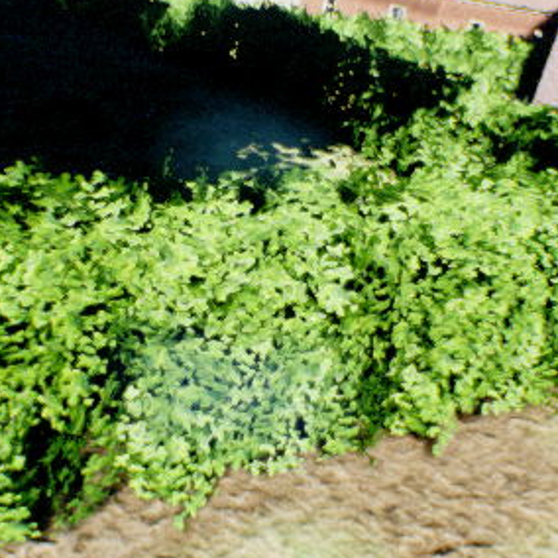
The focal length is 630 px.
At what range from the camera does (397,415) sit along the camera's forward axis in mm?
5904

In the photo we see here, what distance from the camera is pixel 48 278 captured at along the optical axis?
3.56 meters

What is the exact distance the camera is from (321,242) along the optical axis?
14.4 feet

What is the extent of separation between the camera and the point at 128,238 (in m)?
3.90

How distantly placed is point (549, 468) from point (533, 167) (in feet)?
19.7

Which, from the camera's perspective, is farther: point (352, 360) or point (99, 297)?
point (352, 360)

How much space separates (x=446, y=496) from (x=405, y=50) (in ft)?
67.2

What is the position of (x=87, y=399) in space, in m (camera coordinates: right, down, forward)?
(-1.19, 0.74, 3.86)

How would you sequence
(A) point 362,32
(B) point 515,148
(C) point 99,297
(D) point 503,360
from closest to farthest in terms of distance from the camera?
(C) point 99,297
(D) point 503,360
(B) point 515,148
(A) point 362,32

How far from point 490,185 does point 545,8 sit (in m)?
30.3

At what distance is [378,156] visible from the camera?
13.6m

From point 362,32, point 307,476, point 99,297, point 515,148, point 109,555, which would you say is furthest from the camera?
point 362,32

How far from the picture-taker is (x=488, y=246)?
199 inches

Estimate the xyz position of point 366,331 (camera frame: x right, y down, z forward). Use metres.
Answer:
(0.67, 0.40, 4.97)

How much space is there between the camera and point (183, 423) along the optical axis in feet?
14.2

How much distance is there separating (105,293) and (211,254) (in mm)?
661

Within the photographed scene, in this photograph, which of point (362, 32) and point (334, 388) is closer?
point (334, 388)

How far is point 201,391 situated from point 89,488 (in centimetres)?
92

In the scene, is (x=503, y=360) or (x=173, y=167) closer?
(x=503, y=360)

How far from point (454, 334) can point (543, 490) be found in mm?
1621

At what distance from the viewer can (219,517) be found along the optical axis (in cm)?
483

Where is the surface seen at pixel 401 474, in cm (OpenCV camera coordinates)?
(106, 170, 565)

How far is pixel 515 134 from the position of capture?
11.0 metres
